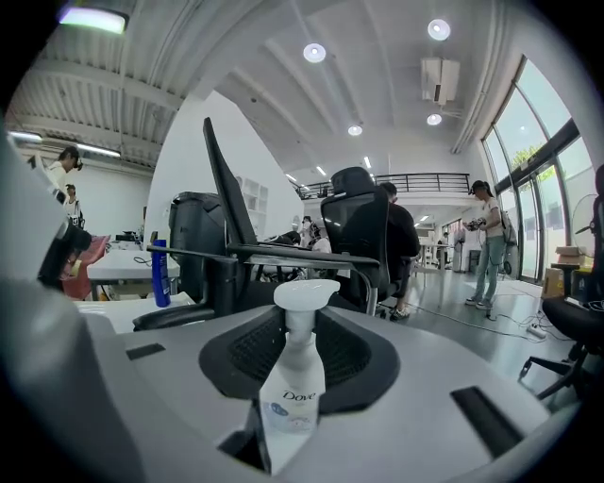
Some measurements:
Prompt: I want the one farther from the camera, the spot at <242, 230> or the spot at <403, 197>.
Response: The spot at <403, 197>, I'd say.

Prompt: Depth to the spot at <353, 220>, please. I need it in m.
Response: It's about 0.807 m away.

Prompt: Guess how far the spot at <194, 247> is from the lens. I need it in m.
Response: I'd estimate 1.024 m.

Prompt: Looking at this photo, would you say the spot at <407, 217> is nearer to the camera than the spot at <252, 166>? Yes or no?
Response: yes

